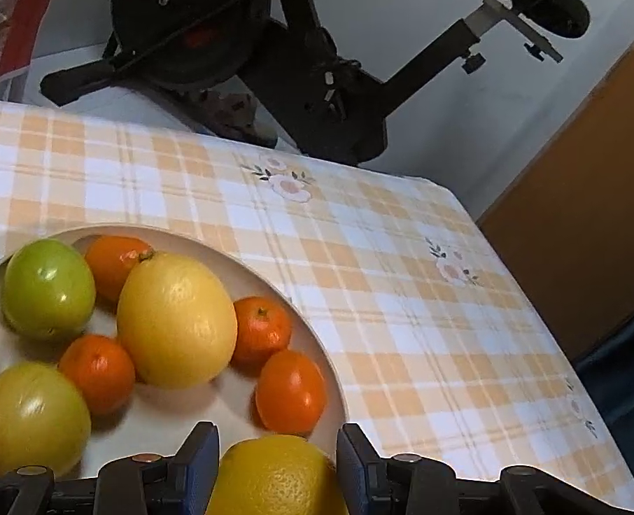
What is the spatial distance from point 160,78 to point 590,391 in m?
1.242

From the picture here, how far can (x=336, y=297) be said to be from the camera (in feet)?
1.205

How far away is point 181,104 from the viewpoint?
1.382 m

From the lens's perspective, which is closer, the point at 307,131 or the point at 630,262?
the point at 630,262

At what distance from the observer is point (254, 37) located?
115.2 centimetres

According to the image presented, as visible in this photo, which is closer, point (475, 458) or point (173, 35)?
point (475, 458)

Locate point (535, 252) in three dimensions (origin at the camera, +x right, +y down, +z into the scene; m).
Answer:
(0.369, -0.014, 0.830)

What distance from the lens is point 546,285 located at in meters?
0.842

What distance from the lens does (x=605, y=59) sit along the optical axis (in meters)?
1.126

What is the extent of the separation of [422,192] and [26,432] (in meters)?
0.506

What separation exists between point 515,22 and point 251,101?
2.527ft

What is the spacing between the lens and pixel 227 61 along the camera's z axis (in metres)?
1.207

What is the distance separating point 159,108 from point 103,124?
3.443 feet

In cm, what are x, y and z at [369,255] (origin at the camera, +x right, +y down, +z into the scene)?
(4.3, -0.2, 42.9)

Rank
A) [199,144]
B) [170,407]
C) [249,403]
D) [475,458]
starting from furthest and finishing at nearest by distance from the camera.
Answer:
[199,144] > [475,458] > [249,403] > [170,407]

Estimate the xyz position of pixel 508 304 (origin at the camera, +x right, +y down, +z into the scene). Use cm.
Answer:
(19.4, 4.3, 50.4)

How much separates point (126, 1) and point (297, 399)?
4.327 feet

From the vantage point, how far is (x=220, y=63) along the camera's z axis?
1214 mm

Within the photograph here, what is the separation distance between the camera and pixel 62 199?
0.298 meters

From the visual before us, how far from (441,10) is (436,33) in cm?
6.5

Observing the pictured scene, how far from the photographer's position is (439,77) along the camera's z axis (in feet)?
4.294

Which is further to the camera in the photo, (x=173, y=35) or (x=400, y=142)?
(x=400, y=142)

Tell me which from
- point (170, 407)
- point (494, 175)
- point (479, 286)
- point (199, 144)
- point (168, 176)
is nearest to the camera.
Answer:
point (170, 407)
